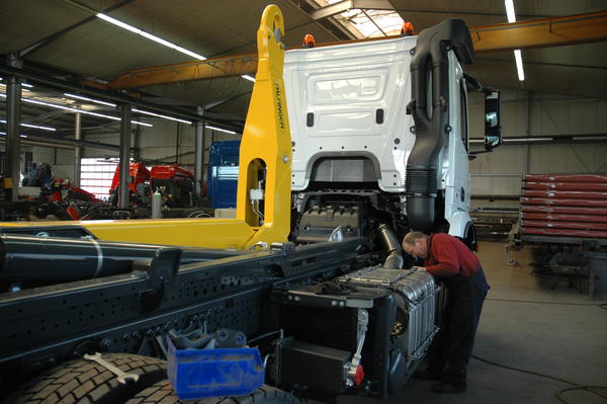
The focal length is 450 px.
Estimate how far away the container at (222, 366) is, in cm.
129.7
